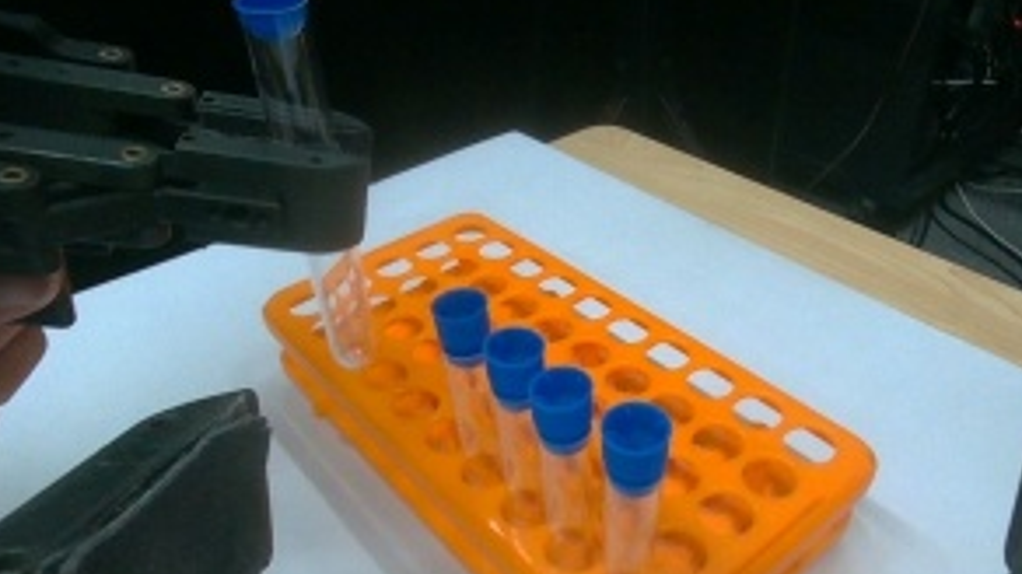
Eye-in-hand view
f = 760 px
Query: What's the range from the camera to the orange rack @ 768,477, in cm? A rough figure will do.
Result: 26 centimeters
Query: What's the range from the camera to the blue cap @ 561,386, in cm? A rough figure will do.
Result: 19 centimeters
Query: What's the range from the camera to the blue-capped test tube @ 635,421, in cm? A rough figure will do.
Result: 18 centimeters
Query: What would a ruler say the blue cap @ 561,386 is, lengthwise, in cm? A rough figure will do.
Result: 2 centimeters
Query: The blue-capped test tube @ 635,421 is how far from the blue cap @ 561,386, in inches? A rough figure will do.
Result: 1 inch
